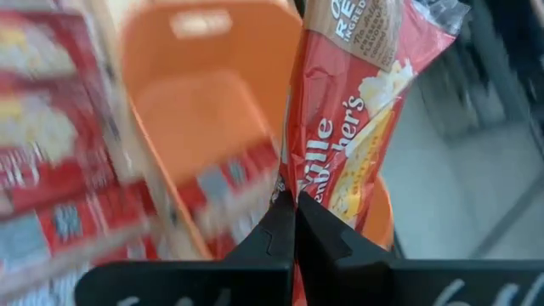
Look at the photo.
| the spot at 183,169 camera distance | 30.0cm. |
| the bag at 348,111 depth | 10.7cm. |
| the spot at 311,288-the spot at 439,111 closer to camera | The spot at 311,288. |
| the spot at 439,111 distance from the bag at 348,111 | 273.3cm. |
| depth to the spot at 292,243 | 6.6cm. |
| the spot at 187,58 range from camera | 28.6cm. |
